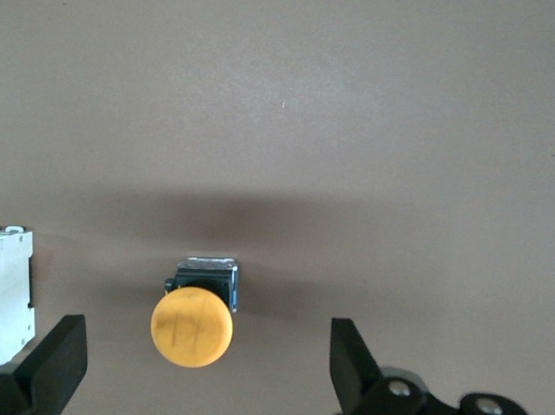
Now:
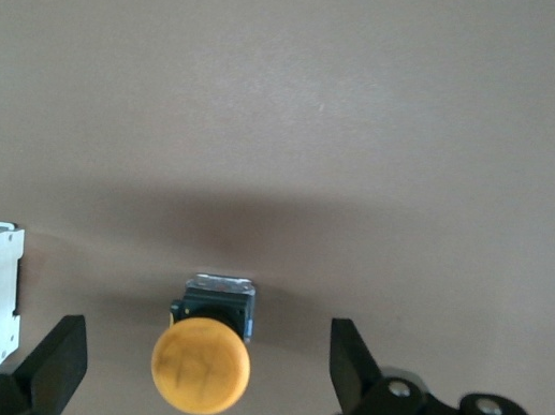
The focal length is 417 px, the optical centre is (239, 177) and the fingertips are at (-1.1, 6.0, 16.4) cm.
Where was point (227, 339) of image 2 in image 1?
[211, 302]
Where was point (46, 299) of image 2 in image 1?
[57, 291]
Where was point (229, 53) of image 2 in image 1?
[199, 62]
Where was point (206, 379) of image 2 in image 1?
[197, 336]
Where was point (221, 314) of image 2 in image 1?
[207, 285]
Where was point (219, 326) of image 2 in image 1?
[204, 292]
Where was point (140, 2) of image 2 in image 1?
[118, 24]
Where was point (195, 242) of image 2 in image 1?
[184, 231]
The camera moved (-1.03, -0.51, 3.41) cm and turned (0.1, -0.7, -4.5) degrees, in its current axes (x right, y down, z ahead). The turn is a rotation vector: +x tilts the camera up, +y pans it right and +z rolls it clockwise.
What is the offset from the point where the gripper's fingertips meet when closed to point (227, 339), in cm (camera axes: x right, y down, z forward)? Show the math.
Match in image 1: (211, 302)
Lens distortion: small
Corrected for the turn = (211, 302) rotated by (-0.1, 0.7, 4.5) degrees = (206, 300)
Disparity in y = 300 - 339 = -39 px
Pixels from centre = 300 - 177 = 123 px
Depth = (focal length × move down - pixels from centre × move ahead) / disparity = (417 × (-0.51) - 123 × 3.41) / (-39) = (-212.67 - 419.43) / (-39) = -632.1 / (-39) = 16.2 cm
Right of the camera = (x - centre x) × depth / focal length = (227 - 239) × 16.2 / 417 = -0.5 cm
Down from the camera = (y - centre y) × depth / focal length = (339 - 177) × 16.2 / 417 = 6.3 cm
Offset = (right, down, depth) - fingertips = (-0.5, 6.3, 16.2) - (-1.1, 6.0, 16.4) = (0.6, 0.3, -0.2) cm
If I closed now, would that point be between the fingertips? yes
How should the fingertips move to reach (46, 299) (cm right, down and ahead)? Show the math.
Match in image 1: (57, 291)
Lens distortion: small
Corrected for the turn = (57, 291) rotated by (-0.1, 0.7, 4.5) degrees = (55, 277)
Disparity in y = 277 - 299 = -22 px
Pixels from centre = 277 - 177 = 100 px
Depth = (focal length × move down - pixels from centre × move ahead) / disparity = (417 × (-0.51) - 100 × 3.41) / (-22) = (-212.67 - 341) / (-22) = -553.67 / (-22) = 25.2 cm
Right of the camera ≈ -11.8 cm
Down from the camera ≈ 7.5 cm
Offset = (right, down, depth) - fingertips = (-11.8, 7.5, 25.2) - (-1.1, 6.0, 16.4) = (-10.7, 1.5, 8.8) cm
If I closed now, would that point be between the fingertips? no
